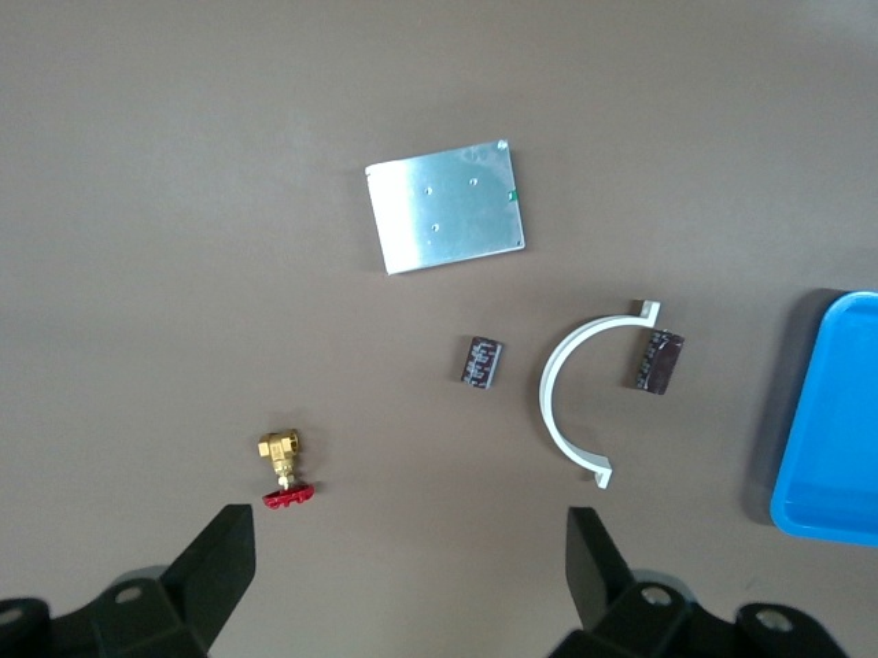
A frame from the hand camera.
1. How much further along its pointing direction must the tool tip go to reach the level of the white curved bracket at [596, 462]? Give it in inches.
Roughly 14.9 in.
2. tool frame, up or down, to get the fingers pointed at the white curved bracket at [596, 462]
Down.
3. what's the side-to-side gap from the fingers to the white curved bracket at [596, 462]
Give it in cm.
Right by 16.8 cm.
